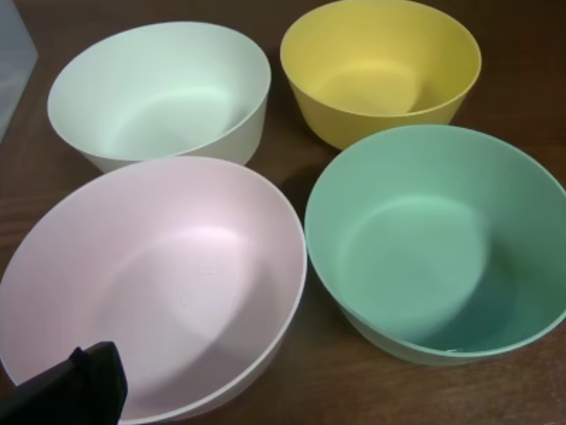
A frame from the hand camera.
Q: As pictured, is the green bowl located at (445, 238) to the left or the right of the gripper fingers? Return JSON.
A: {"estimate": "right"}
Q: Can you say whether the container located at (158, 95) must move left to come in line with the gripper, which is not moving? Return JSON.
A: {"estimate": false}
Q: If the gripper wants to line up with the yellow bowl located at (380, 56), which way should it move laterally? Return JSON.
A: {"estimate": "right"}
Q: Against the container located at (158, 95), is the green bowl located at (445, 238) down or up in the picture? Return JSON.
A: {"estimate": "down"}
